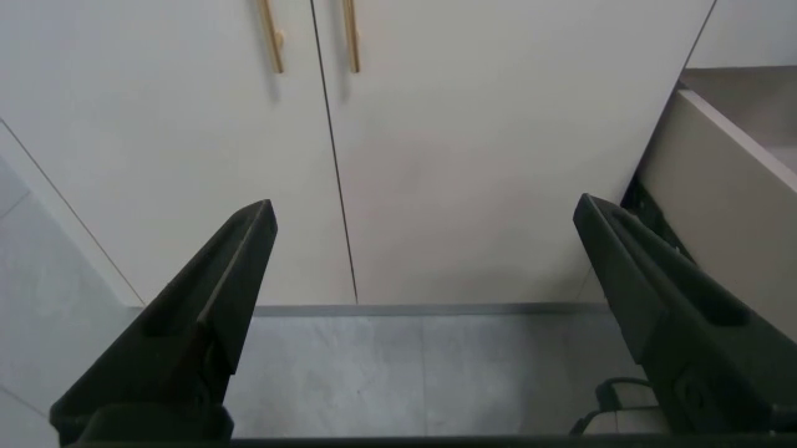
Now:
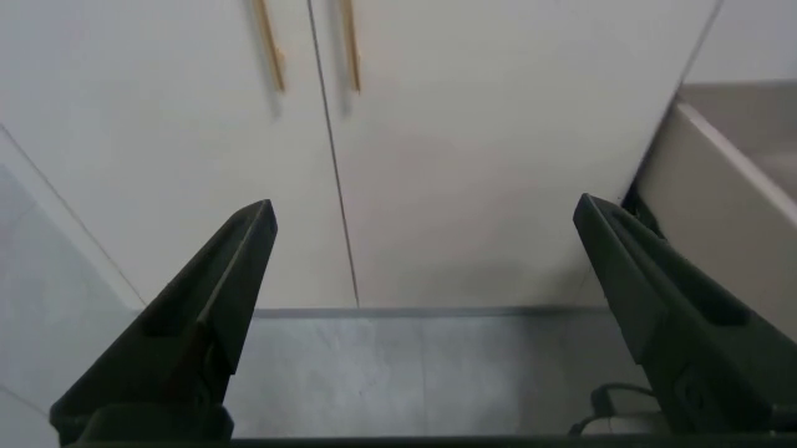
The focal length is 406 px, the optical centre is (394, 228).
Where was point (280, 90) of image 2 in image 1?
[279, 72]
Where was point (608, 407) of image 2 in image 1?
[613, 401]
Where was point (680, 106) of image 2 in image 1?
[683, 92]
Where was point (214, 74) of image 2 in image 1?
[211, 57]
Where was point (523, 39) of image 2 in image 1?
[525, 21]
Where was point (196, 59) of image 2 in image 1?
[192, 41]
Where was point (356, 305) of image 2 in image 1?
[355, 302]
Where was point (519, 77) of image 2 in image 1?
[522, 62]
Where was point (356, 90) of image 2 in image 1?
[355, 72]
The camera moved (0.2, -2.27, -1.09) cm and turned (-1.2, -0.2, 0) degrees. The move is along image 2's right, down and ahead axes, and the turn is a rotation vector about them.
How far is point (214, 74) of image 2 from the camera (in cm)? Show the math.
Same point in image 1: (211, 57)
Lens distortion: small
Without the rotation = (211, 57) rotated by (1.2, 0.2, 0) degrees = (211, 47)
Shift in y = 47 − 74 = -27 px
Pixels from centre = 47 − 228 = -181 px
Depth = (focal length × move down − pixels from centre × move ahead) ÷ shift = (406 × (-2.27) − (-181) × (-1.09)) ÷ (-27) = (-921.62 − 197.29) ÷ (-27) = -1118.91 ÷ (-27) = 41.4 cm
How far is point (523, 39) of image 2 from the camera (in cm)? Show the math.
Same point in image 1: (525, 21)
Lens distortion: small
Without the rotation = (525, 21) rotated by (1.2, 0.2, 0) degrees = (528, 10)
Shift in y = 10 − 39 = -29 px
Pixels from centre = 10 − 228 = -218 px
Depth = (focal length × move down − pixels from centre × move ahead) ÷ shift = (406 × (-2.27) − (-218) × (-1.09)) ÷ (-29) = (-921.62 − 237.62) ÷ (-29) = -1159.24 ÷ (-29) = 40.0 cm
